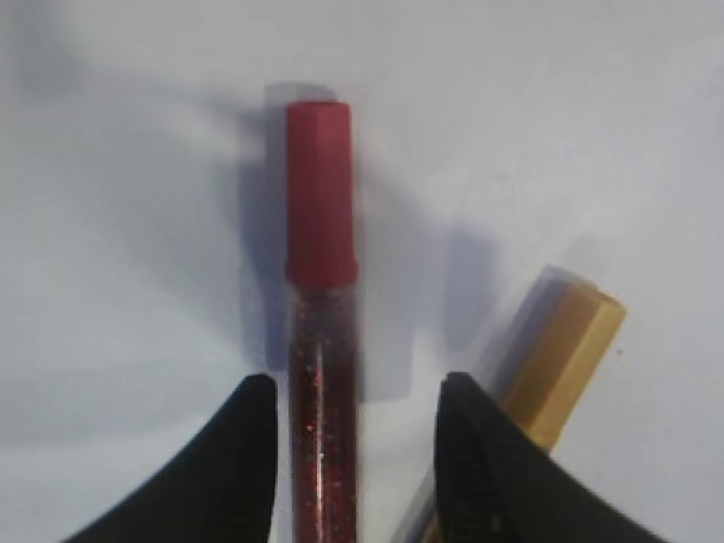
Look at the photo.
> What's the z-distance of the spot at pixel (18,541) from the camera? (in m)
Somewhere near 0.142 metres.
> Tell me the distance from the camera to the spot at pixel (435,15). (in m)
About 0.112 metres from the camera.
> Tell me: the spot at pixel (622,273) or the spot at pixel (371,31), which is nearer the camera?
It's the spot at pixel (371,31).
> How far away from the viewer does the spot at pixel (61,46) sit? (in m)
Roughly 0.108 metres from the viewpoint.
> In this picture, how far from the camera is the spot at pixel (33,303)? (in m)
I'd estimate 0.124 metres.
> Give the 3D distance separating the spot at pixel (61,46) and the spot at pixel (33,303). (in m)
They're about 0.049 metres apart.
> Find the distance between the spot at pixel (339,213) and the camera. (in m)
Around 0.114 metres.
